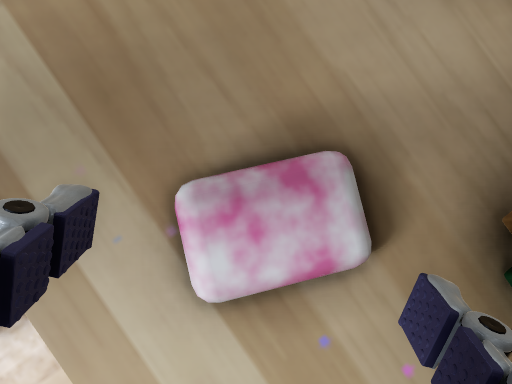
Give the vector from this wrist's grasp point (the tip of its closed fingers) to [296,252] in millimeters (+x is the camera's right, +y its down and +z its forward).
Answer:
(19, 4, 40)

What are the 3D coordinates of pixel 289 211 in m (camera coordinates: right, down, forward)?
(0.016, 0.009, 0.190)

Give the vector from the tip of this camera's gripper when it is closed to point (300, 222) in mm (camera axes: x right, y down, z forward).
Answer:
(21, -10, 42)

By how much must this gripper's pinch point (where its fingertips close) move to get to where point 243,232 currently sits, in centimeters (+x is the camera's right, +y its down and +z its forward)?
(-0.6, -0.6, 3.9)

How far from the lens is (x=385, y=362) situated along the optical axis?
21.2cm

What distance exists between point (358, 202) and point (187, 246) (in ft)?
0.28

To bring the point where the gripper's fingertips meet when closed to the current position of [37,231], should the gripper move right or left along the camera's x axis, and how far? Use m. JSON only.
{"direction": "left", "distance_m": 0.057}

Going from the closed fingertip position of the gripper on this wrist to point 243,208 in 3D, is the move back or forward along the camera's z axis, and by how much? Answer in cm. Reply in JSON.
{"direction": "forward", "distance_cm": 4.0}

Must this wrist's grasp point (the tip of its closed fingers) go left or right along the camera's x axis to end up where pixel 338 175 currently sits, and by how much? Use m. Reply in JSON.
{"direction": "right", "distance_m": 0.039}

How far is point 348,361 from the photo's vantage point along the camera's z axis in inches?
8.27

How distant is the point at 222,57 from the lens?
8.65 inches

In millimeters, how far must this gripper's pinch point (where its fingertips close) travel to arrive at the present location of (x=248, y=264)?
39

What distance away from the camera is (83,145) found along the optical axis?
0.21m

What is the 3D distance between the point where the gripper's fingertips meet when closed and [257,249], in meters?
0.04

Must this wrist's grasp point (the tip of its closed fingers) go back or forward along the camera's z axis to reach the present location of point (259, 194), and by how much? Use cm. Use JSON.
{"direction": "forward", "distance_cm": 4.1}

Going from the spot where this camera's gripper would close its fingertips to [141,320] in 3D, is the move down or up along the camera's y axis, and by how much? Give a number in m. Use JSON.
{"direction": "down", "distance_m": 0.040}

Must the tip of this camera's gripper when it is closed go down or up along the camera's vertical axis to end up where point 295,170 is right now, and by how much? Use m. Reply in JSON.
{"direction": "up", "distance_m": 0.034}

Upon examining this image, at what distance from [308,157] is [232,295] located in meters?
0.07

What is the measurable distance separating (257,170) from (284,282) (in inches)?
2.13

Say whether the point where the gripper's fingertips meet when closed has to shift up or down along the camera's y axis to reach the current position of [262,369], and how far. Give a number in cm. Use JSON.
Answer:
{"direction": "down", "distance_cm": 6.5}
